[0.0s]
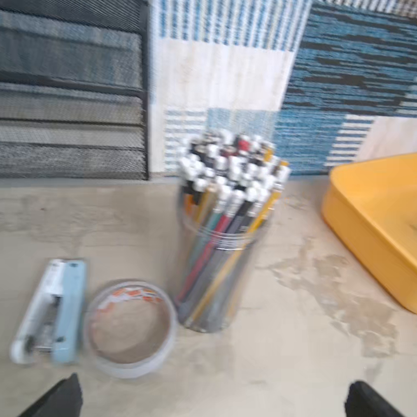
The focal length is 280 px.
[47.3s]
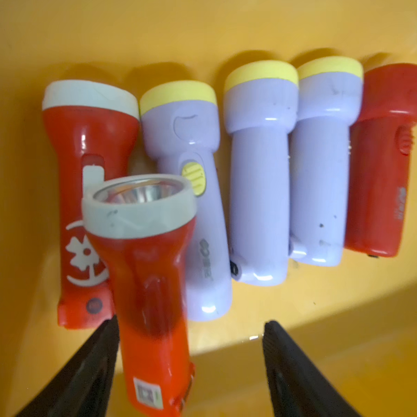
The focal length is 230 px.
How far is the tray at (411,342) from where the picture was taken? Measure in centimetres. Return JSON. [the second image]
{"value_cm": 19.1}

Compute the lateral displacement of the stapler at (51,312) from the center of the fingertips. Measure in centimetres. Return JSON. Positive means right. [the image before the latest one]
{"right_cm": -16.7}

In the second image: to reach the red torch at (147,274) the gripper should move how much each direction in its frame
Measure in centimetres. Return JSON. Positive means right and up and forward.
{"right_cm": -1.7, "up_cm": 2.7, "forward_cm": 0.3}

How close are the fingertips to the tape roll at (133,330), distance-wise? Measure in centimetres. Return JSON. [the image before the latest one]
{"value_cm": 22.5}

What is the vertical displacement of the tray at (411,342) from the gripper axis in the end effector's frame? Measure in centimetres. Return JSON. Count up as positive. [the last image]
{"up_cm": -9.5}

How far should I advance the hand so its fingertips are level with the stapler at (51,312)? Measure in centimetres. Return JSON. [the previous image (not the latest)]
{"value_cm": 15.5}

